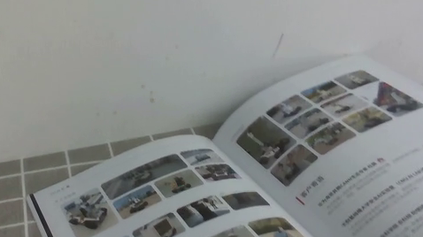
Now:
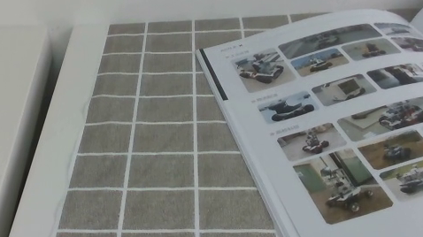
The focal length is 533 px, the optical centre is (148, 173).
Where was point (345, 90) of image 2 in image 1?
[160, 232]
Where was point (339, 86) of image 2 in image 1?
[155, 227]
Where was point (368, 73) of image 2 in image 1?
[178, 211]
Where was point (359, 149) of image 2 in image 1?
out of view
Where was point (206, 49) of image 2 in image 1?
[36, 193]
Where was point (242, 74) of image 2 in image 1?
[71, 221]
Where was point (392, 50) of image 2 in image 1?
[196, 183]
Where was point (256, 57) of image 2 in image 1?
[82, 199]
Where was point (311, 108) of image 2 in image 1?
out of view
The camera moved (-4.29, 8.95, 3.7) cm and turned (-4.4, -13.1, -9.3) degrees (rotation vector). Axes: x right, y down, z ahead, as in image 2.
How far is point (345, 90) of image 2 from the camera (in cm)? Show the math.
Match in image 1: (160, 232)
Lens distortion: small
Without the rotation = (160, 232) rotated by (4.4, 13.1, 9.3) degrees = (277, 203)
Parallax in y = 203 - 90 = 113 px
Pixels from centre = 203 - 173 = 30 px
Depth = (focal length * move down - pixels from centre * move ahead) / parallax = (533 * 8.95 - 30 * 3.7) / 113 = (4770.35 - 111) / 113 = 4659.35 / 113 = 41.2 cm
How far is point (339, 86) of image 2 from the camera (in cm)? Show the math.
Match in image 1: (155, 227)
Lens distortion: small
Without the rotation = (155, 227) rotated by (4.4, 13.1, 9.3) degrees = (273, 197)
Parallax in y = 197 - 86 = 111 px
Pixels from centre = 197 - 173 = 24 px
Depth = (focal length * move down - pixels from centre * move ahead) / parallax = (533 * 8.95 - 24 * 3.7) / 111 = (4770.35 - 88.8) / 111 = 4681.55 / 111 = 42.2 cm
